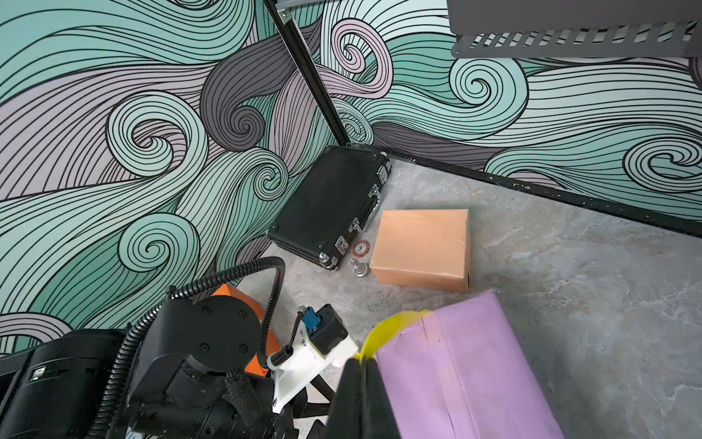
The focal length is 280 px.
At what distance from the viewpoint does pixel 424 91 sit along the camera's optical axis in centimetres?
57.9

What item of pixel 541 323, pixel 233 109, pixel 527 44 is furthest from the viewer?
pixel 233 109

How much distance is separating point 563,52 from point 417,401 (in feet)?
1.228

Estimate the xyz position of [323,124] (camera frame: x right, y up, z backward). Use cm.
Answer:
(-8.1, 26.8, -84.0)

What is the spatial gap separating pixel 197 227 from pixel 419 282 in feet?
1.688

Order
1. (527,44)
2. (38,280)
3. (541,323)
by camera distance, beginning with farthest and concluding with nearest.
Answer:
(38,280) > (541,323) > (527,44)

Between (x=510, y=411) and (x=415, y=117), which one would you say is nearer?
(x=510, y=411)

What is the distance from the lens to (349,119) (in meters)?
0.799

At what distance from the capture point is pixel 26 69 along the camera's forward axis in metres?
0.411

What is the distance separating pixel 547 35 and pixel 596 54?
52 mm

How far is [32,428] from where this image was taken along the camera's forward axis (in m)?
0.173

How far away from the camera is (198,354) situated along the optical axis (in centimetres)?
19.3

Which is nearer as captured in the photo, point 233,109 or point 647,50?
point 647,50

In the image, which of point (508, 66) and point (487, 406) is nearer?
point (487, 406)

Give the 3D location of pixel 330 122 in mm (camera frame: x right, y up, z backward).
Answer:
(-60, 272, -836)

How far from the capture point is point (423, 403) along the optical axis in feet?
1.050

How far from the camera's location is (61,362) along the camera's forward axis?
7.81 inches

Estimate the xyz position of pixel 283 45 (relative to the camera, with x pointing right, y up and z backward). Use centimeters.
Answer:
(-16.5, 39.8, -68.0)

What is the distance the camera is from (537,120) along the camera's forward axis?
47.5 centimetres

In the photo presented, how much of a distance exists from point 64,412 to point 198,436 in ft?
0.310

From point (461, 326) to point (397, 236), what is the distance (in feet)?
0.701

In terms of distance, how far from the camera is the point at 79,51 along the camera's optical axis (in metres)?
0.444

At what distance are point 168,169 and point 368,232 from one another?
442 millimetres
